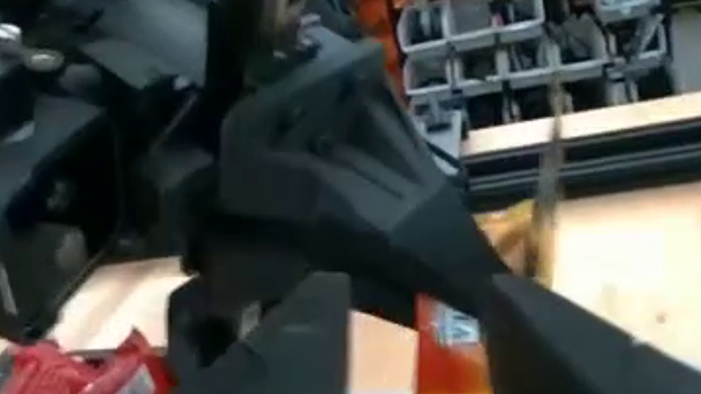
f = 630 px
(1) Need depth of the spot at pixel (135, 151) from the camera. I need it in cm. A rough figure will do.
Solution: 16
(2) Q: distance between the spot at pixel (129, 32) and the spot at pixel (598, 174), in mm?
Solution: 366
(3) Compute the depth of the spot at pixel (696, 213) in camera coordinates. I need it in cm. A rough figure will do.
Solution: 40
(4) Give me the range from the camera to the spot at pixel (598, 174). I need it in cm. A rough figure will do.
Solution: 45
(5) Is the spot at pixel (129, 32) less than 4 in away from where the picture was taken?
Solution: no
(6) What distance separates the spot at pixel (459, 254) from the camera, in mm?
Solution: 151
